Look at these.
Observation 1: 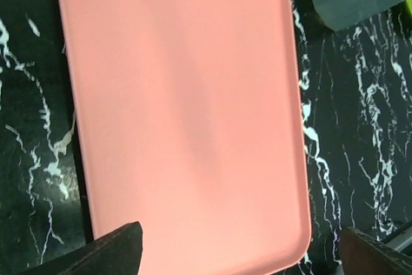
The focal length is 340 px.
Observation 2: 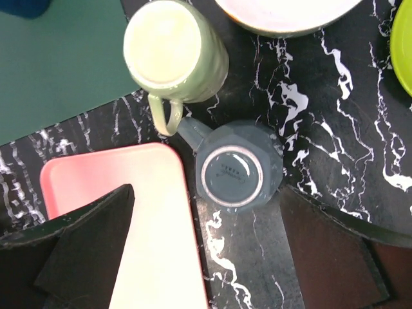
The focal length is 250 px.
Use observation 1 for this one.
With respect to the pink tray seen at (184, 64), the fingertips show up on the right side of the frame.
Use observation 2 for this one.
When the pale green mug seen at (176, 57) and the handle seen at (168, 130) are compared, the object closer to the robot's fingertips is the pale green mug.
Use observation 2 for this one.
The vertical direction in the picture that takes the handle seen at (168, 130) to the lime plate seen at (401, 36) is up.
